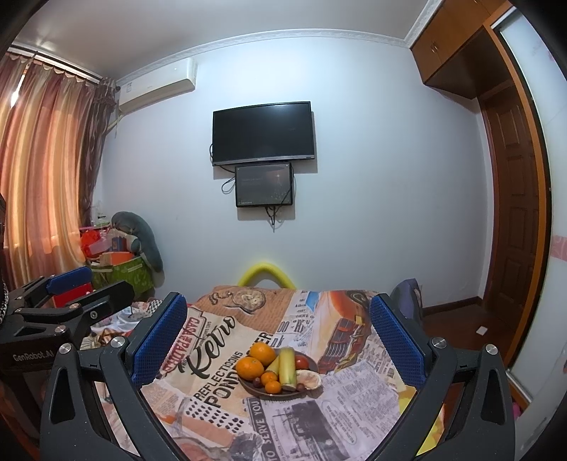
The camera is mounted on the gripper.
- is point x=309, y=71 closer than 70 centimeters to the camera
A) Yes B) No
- B
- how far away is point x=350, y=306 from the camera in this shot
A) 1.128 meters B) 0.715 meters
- B
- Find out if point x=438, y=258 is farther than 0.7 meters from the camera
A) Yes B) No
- A
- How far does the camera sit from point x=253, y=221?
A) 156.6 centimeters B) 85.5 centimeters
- A
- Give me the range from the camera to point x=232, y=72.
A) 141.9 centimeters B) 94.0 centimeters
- A
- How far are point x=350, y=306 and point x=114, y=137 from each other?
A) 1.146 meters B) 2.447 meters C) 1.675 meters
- B
